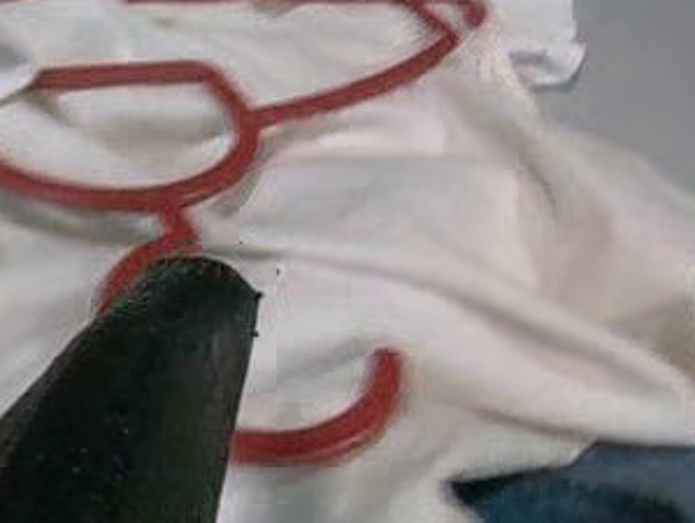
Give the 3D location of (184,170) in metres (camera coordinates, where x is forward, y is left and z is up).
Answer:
(0.253, 0.043, 0.024)

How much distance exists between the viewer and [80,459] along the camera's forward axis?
0.068 metres

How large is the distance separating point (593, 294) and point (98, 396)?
0.683 feet

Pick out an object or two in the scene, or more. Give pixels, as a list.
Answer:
- hanger [182, 124]

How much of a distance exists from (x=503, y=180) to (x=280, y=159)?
0.070 metres

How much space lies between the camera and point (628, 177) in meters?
0.327

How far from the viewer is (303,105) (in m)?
0.289

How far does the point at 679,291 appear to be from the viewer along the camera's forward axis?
10.56 inches

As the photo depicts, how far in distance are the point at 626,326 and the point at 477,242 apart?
0.168ft

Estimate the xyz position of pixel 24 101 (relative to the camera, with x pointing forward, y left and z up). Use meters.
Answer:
(0.258, 0.087, 0.044)

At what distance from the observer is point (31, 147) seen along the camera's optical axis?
24.5 centimetres

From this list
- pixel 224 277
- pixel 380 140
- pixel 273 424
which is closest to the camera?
pixel 224 277

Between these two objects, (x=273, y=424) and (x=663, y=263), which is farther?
(x=663, y=263)

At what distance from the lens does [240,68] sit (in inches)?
12.01

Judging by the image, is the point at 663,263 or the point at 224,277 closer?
the point at 224,277

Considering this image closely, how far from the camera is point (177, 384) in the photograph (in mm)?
81

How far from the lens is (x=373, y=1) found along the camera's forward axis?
1.228 feet

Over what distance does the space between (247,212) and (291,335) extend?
0.047 m
